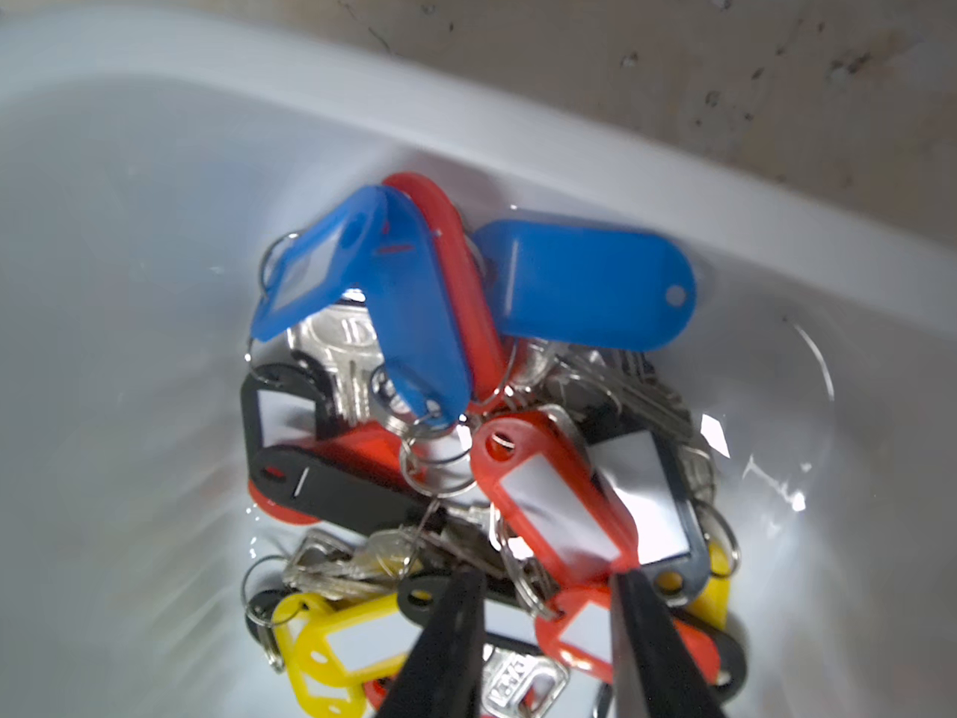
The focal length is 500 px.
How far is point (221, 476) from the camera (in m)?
0.127
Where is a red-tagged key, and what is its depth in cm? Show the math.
Pixel: (573, 521)
Edge pixels: (515, 530), (590, 471)
Size in pixels = sqrt((590 - 515)^2 + (530 - 471)^2) = 95 px
Actual size: about 2.3 cm
Distance = focal length * actual size / size in pixels = 500 * 2.3 / 95 = 12.1 cm
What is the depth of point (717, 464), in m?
0.116
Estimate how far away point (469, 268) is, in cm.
9.7
